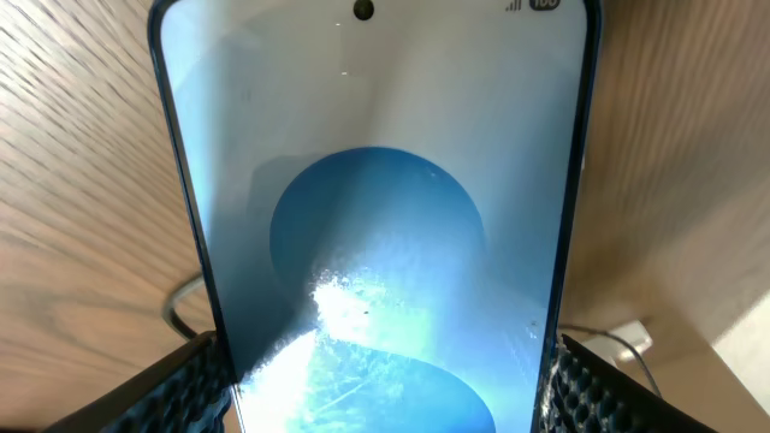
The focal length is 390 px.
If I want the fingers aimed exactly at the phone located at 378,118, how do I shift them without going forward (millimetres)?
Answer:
left 1 millimeter, then up 58 millimeters
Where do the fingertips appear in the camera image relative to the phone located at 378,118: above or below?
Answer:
below
